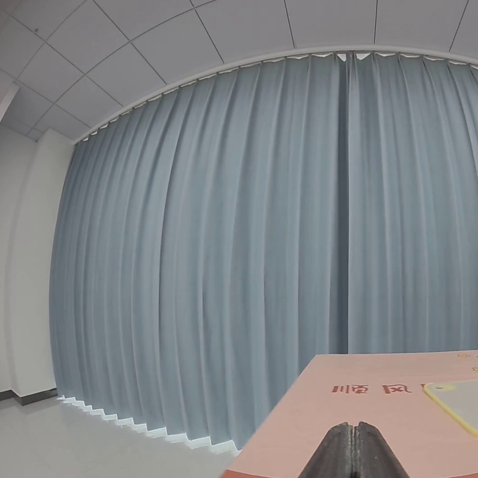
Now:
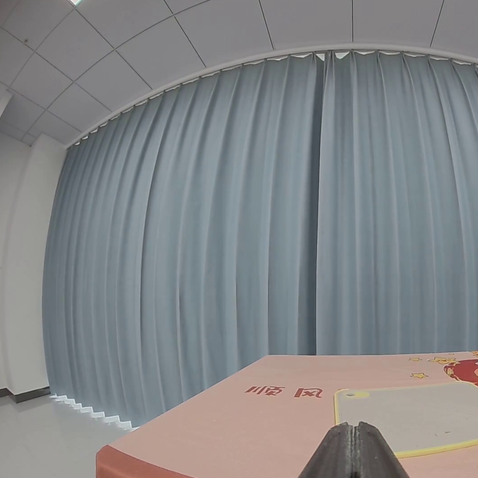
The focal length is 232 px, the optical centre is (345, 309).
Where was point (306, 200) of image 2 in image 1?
[335, 200]
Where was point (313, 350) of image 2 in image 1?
[345, 349]
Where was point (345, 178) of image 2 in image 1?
[373, 179]
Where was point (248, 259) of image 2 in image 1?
[276, 258]
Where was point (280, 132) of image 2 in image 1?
[305, 131]
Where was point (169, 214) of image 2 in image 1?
[190, 211]
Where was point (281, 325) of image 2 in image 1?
[311, 324]
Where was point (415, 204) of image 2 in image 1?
[441, 206]
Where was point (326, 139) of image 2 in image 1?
[353, 140]
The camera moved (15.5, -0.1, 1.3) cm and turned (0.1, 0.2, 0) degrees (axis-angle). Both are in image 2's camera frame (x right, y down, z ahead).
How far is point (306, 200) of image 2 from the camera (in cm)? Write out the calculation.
Match in image 1: (335, 200)
Lens distortion: too large to triangulate
Depth ≈ 118.3 cm
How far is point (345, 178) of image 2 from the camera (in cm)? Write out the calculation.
Match in image 1: (373, 179)
Lens distortion: too large to triangulate
Depth ≈ 120.1 cm
